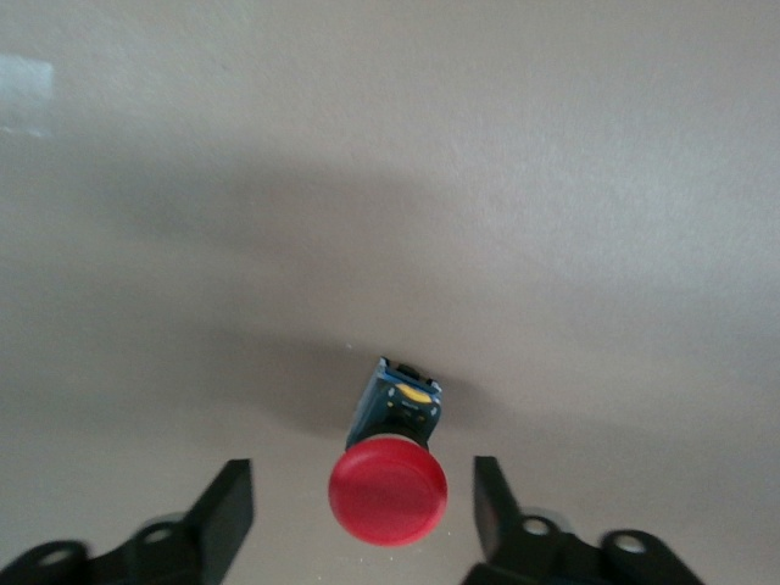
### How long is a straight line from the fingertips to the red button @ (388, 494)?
About 0.018 metres.

